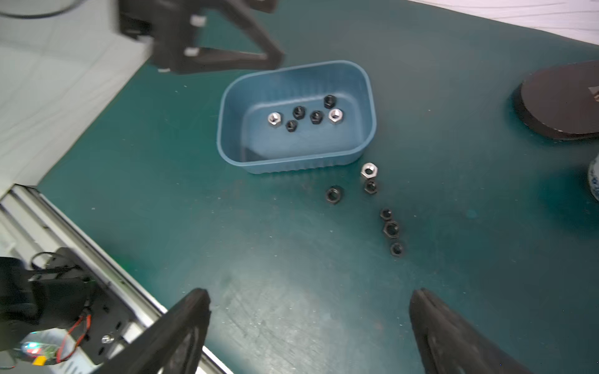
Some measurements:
1. Depth estimate for the spot at [479, 42], please. I need it in centimetres. Answer in a sentence.
The spot at [479, 42] has a depth from the camera of 41.9 cm.
2. Which of the spot at [189, 329] and the spot at [275, 177] is the camera farther from? Answer in a sentence.
Comparing the spot at [275, 177] and the spot at [189, 329], the more distant object is the spot at [275, 177].
3. Of the two, the spot at [390, 239] and the spot at [360, 126], which one is farther back? Answer in a sentence.
Between the spot at [390, 239] and the spot at [360, 126], the object deeper in the scene is the spot at [360, 126].
4. So how far away from us is the storage box at [292, 165] in this picture? I need it in centimetres. Answer in a sentence.
Measured from the camera, the storage box at [292, 165] is 34.5 cm away.
